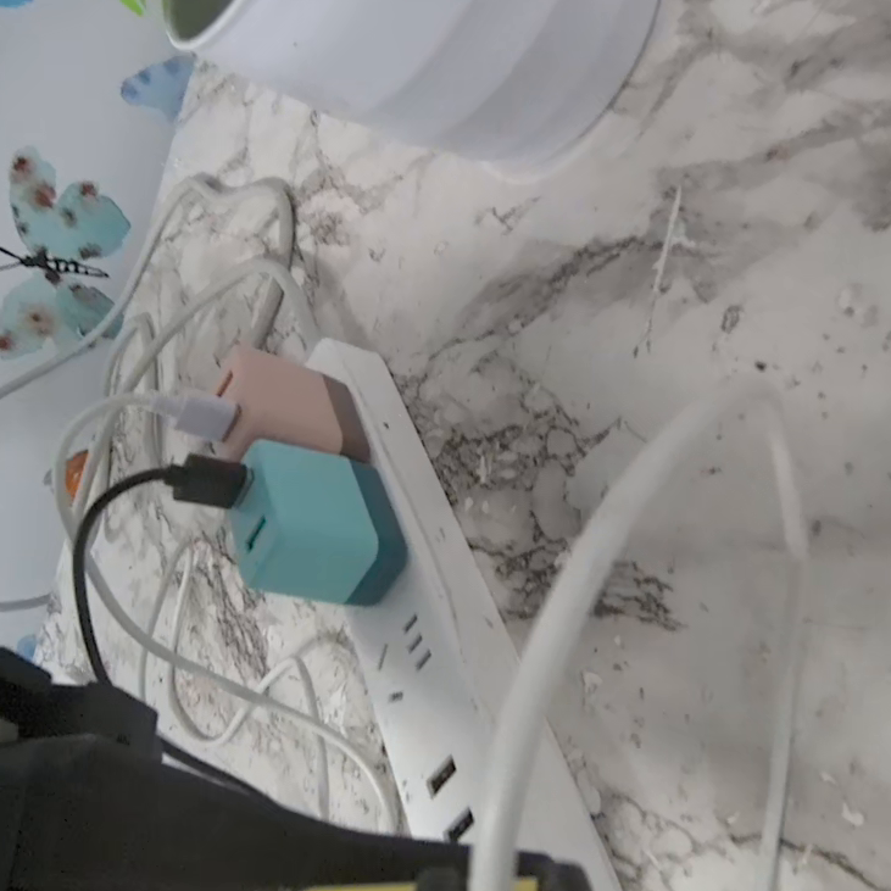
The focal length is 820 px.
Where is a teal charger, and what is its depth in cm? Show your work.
Pixel: (315, 529)
Endpoints: (234, 508), (406, 547)
Size in pixels = sqrt((406 - 234)**2 + (547 - 508)**2) = 176 px
Physical size ~ 5.2 cm
Distance from the camera = focal length * physical size / size in pixels = 820 * 5.2 / 176 = 24.2 cm
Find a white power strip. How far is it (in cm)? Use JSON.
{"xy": [436, 646], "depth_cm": 23.5}
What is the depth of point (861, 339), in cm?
18.7
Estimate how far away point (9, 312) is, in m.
0.646
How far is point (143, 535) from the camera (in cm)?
50.1
